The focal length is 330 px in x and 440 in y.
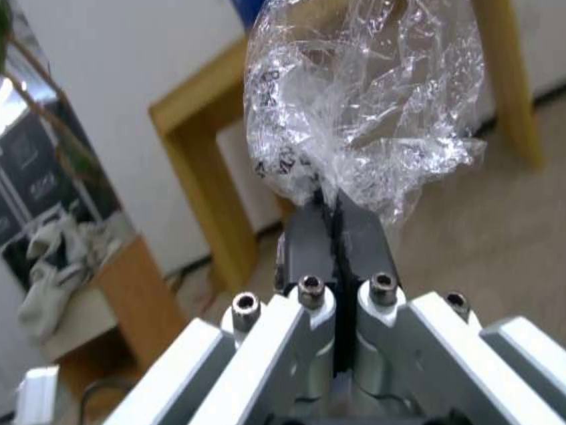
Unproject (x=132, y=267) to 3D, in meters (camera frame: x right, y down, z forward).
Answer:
(-0.662, 0.182, 1.479)

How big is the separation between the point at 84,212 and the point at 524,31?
10.438 ft

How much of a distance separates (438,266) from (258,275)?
0.955 metres

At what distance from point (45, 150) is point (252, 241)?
6.621ft

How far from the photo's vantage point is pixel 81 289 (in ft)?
4.324

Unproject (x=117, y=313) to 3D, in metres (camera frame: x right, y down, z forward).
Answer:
(-0.663, 0.303, 1.347)

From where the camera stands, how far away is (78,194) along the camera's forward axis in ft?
9.294

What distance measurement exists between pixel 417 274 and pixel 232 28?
1.335 meters

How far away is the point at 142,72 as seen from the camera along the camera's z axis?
1.973 meters

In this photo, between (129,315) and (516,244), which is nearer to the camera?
(516,244)

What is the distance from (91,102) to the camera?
7.039 ft

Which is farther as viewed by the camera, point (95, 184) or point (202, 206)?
point (95, 184)

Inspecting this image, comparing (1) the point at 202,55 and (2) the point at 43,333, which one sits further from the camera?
(1) the point at 202,55

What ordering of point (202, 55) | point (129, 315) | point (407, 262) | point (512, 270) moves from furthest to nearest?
point (202, 55)
point (129, 315)
point (407, 262)
point (512, 270)

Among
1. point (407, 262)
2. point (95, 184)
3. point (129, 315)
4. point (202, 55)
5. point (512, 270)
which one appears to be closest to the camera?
point (512, 270)

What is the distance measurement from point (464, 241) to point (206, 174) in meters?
1.207

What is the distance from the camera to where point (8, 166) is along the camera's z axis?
2.907 meters

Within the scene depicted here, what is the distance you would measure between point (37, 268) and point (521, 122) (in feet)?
6.029

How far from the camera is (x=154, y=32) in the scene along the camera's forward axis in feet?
6.143

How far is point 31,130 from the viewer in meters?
2.743

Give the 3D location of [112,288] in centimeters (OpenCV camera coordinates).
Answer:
(-68.8, 23.0, 135.9)

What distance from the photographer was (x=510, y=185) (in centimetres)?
113.2

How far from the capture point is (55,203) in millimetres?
2914
